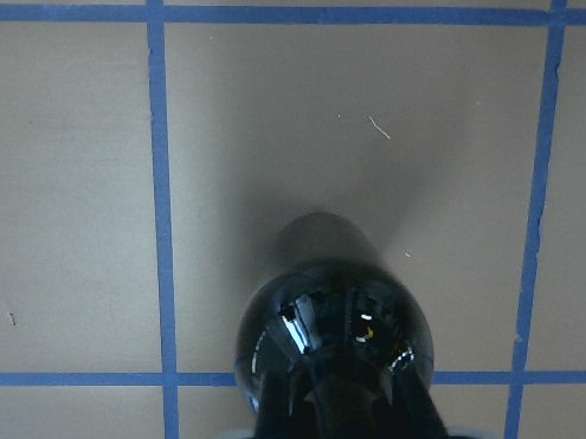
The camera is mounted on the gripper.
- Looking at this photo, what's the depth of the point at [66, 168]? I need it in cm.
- 34.5 cm
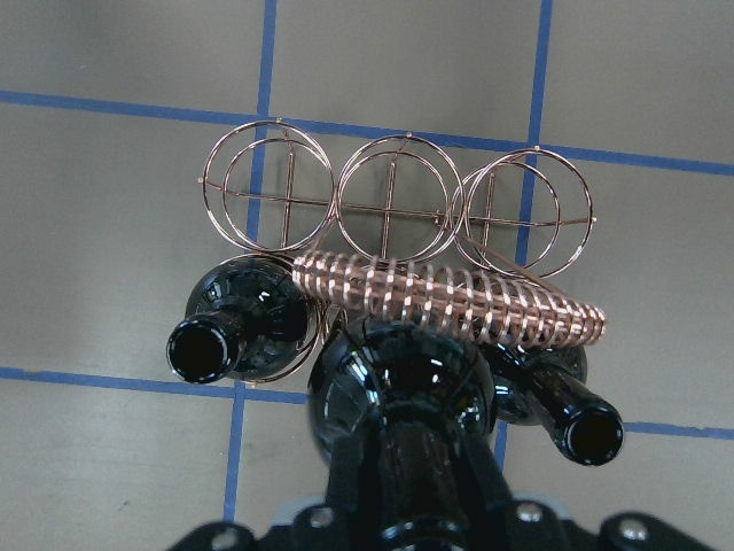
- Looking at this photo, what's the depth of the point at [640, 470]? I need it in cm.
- 48.5 cm
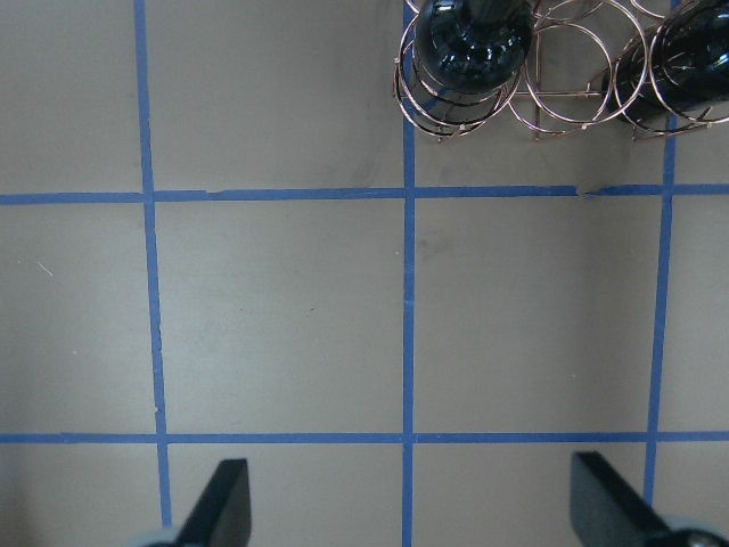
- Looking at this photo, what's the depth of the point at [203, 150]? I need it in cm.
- 48.6 cm
